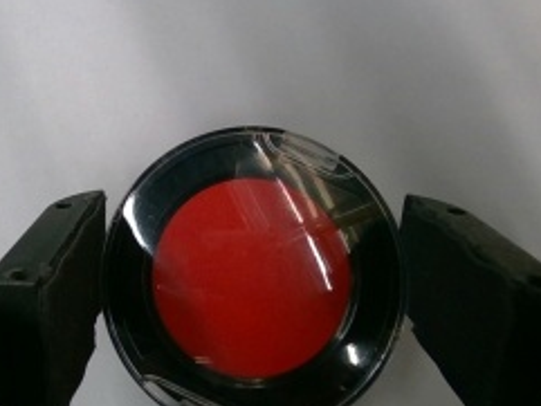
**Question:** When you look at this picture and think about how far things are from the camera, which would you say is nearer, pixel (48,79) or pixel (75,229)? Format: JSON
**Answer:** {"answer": "pixel (75,229)"}

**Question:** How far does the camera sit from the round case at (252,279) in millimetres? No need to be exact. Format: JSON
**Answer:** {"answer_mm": 83}

